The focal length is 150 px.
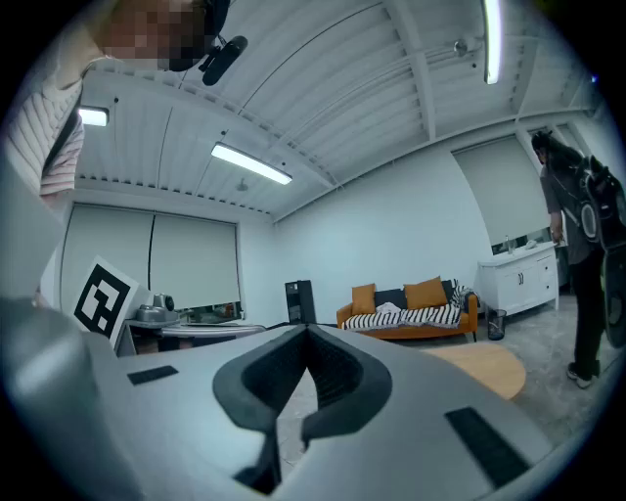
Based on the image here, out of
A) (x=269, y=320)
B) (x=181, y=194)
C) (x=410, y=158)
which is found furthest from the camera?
(x=269, y=320)

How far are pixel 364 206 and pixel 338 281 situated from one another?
1420 mm

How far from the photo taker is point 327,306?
278.3 centimetres

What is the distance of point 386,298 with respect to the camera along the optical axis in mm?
2027

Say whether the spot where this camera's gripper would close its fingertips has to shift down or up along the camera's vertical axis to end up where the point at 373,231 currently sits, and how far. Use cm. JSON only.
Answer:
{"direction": "up", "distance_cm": 41.6}

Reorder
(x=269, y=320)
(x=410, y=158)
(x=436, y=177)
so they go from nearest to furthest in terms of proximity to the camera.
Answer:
(x=436, y=177)
(x=410, y=158)
(x=269, y=320)

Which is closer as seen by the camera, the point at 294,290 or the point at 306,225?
the point at 294,290

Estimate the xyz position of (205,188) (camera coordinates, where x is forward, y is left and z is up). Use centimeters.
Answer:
(229.0, 191.3, 120.5)

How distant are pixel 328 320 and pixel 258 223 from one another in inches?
107.80

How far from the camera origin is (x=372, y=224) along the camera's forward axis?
2.348m

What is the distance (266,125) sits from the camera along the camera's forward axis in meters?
1.489

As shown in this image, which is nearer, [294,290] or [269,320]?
[294,290]

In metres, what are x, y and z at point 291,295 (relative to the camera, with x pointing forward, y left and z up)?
(2.828, 0.334, -0.823)

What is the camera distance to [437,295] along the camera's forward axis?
4.921 feet

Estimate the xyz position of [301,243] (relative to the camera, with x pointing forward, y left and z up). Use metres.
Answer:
(3.283, 0.162, 0.223)

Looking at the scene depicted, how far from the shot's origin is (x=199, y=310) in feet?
7.425

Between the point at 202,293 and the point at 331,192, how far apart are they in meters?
3.226

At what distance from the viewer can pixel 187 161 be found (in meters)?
1.617

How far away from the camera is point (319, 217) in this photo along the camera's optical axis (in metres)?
3.049

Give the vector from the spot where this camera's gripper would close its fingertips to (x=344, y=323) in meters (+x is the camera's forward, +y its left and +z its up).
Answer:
(1.753, -0.492, -0.898)

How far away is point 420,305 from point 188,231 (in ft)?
13.185

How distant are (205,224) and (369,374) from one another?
3495mm

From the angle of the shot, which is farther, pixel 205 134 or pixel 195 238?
pixel 195 238

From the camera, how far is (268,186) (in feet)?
8.756

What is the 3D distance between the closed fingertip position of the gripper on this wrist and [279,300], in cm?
358.4

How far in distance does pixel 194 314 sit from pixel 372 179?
13.257 feet

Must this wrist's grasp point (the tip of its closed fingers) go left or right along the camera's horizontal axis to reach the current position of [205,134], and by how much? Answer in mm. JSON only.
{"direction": "left", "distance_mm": 1267}
